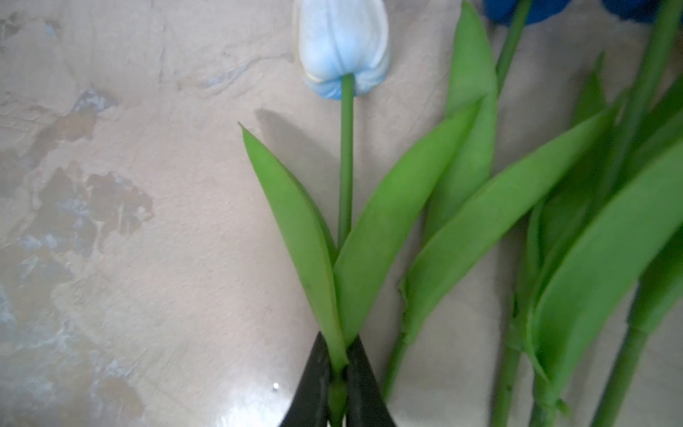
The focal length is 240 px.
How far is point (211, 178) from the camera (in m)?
0.112
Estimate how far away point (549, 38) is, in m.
0.104
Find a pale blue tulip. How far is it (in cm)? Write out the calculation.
Pixel: (340, 29)
Edge pixels: (296, 49), (389, 49)
Size in pixels = 389 - 296 = 93 px
Real size: about 3.6 cm
Depth = focal length * real size / size in pixels = 240 * 3.6 / 93 = 9.3 cm
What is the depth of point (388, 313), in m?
0.100
